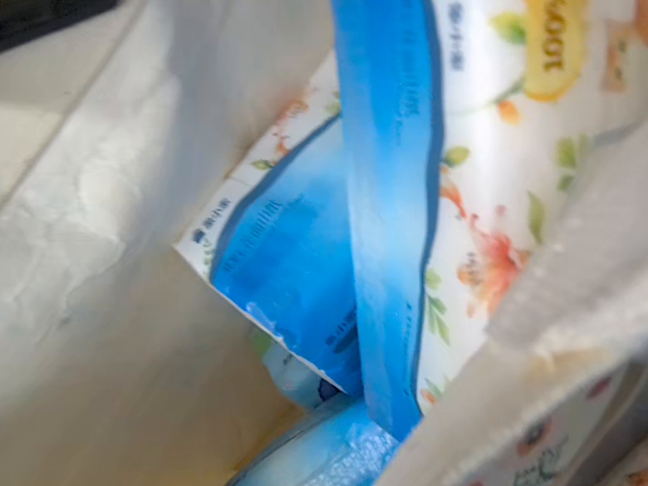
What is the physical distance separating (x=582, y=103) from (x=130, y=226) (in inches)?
5.68

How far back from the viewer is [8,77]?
0.163 metres

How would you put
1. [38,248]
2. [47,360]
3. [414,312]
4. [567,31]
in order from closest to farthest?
[567,31] → [414,312] → [38,248] → [47,360]

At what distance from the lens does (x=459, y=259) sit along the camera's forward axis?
143mm

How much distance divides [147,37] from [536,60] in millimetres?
109

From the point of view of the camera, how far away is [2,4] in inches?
5.49

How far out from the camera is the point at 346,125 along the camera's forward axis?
16.6cm

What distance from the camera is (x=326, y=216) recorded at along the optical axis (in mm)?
197

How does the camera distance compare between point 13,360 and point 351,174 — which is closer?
point 351,174

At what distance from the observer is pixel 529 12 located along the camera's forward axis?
0.407ft

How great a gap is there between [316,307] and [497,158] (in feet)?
0.297

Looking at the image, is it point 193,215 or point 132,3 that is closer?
point 132,3

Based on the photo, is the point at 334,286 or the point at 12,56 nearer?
the point at 12,56

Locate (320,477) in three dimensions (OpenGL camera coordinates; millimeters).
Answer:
(-1, -93, -234)

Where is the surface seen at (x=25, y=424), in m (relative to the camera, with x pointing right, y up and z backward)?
(-0.118, -0.068, -0.223)

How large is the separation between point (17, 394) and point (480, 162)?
18.5 cm

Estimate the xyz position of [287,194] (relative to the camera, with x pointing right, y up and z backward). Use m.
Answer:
(-0.012, 0.015, -0.198)

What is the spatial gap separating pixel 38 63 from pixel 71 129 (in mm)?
18

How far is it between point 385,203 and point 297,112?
64mm

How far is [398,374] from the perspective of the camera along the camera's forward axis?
6.99 inches

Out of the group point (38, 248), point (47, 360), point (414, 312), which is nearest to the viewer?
point (414, 312)

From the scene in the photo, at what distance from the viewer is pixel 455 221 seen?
0.139m

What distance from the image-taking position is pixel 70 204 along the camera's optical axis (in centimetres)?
18.1
